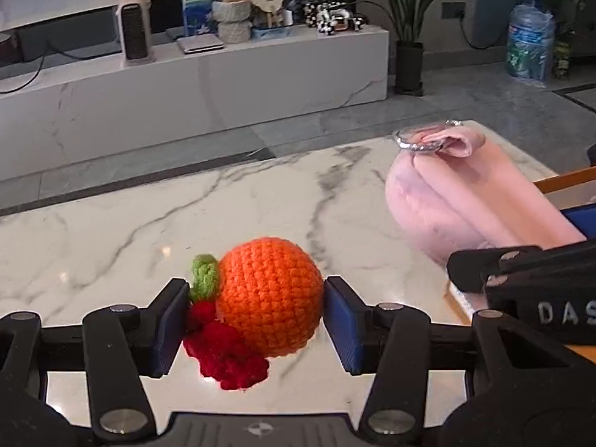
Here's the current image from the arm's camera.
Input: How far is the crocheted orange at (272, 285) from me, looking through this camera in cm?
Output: 13.5
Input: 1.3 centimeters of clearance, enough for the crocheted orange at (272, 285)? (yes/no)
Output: no
